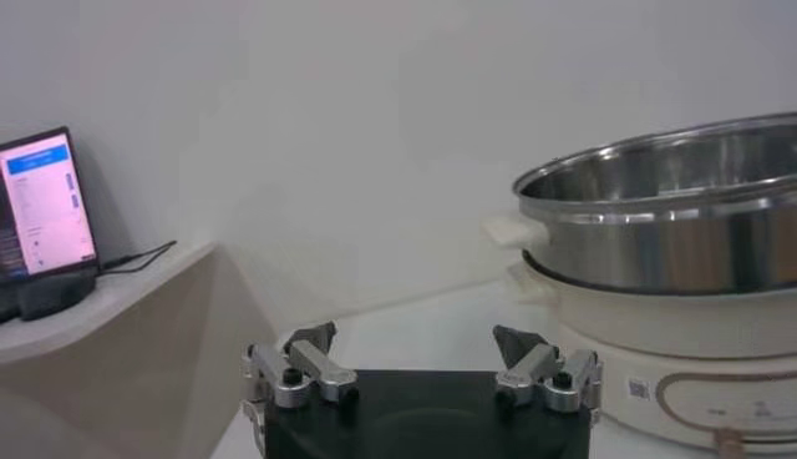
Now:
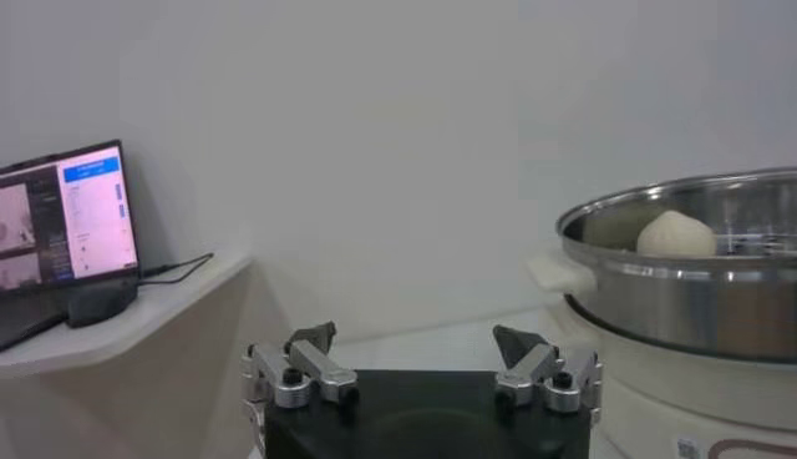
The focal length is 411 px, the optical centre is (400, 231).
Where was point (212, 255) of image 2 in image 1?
[175, 242]
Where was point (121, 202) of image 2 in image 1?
[73, 192]
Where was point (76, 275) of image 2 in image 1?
[30, 270]
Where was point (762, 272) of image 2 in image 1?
[700, 209]
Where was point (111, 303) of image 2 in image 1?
[66, 292]
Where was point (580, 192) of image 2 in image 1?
[541, 159]
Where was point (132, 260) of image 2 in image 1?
[90, 251]
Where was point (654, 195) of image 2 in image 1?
[606, 155]
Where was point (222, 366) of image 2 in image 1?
[194, 355]
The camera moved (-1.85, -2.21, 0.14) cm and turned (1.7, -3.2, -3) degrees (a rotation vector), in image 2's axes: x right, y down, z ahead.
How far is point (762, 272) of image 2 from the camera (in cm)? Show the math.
In image 1: (700, 209)
Lens distortion: small
Without the rotation = (700, 209) rotated by (-1.7, 3.2, 3) degrees = (737, 238)
Disparity in y = 238 - 272 = -34 px
Pixels from centre = 238 - 231 = 7 px
Depth = (focal length * move down - pixels from centre * move ahead) / disparity = (411 * (-2.21) - 7 * 0.14) / (-34) = (-908.31 - 0.98) / (-34) = -909.29 / (-34) = 26.7 cm
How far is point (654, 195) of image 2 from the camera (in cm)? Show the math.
In image 1: (606, 155)
Lens distortion: small
Without the rotation = (606, 155) rotated by (-1.7, 3.2, 3) degrees = (638, 177)
Disparity in y = 177 - 195 = -18 px
Pixels from centre = 177 - 231 = -54 px
Depth = (focal length * move down - pixels from centre * move ahead) / disparity = (411 * (-2.21) - (-54) * 0.14) / (-18) = (-908.31 - (-7.56)) / (-18) = -900.75 / (-18) = 50.0 cm
